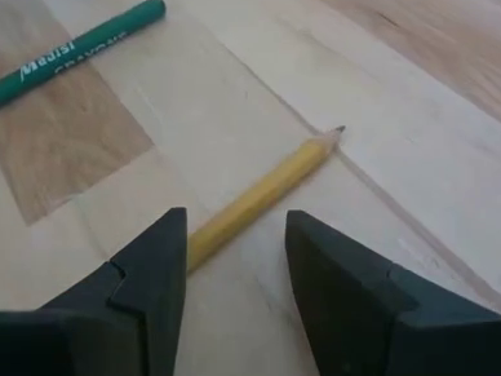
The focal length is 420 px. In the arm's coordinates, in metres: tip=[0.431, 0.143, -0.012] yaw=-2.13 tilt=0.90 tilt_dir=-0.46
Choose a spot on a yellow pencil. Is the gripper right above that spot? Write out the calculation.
Yellow pencil: pixel (264, 193)
Where the gripper would land: (238, 235)
Offset right in the picture ≈ 0.008 m
Offset up in the picture ≈ 0.012 m
Picture right, in the arm's axes = (cos(yaw), sin(yaw)) = (cos(-2.13), sin(-2.13)) = (-0.531, -0.848)
Picture up, in the arm's axes = (-sin(yaw), cos(yaw)) = (0.848, -0.531)
Move = offset right × picture right + offset up × picture up = 0.008 × (-0.531, -0.848) + 0.012 × (0.848, -0.531) = (0.006, -0.013) m
Target = tip + move = (0.431, 0.143) + (0.006, -0.013) = (0.437, 0.130) m
Distance to move = √(0.006² + (-0.013)²) = 0.014 m
Lined up (within 0.02 m)? 0.014 < 0.02, so yes
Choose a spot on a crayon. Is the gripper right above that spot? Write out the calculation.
Crayon: pixel (62, 54)
Where the gripper would land: (238, 235)
Offset right in the picture ≈ -0.062 m
Offset up in the picture ≈ 0.072 m
Picture right, in the arm's axes = (cos(yaw), sin(yaw)) = (cos(-2.13), sin(-2.13)) = (-0.531, -0.848)
Picture up, in the arm's axes = (-sin(yaw), cos(yaw)) = (0.848, -0.531)
Move = offset right × picture right + offset up × picture up = -0.062 × (-0.531, -0.848) + 0.072 × (0.848, -0.531) = (0.094, 0.014) m
Target = tip + move = (0.431, 0.143) + (0.094, 0.014) = (0.525, 0.157) m
Distance to move = √(0.094² + 0.014²) = 0.095 m
Lined up (within 0.02 m)? 0.095 ≥ 0.02, so no
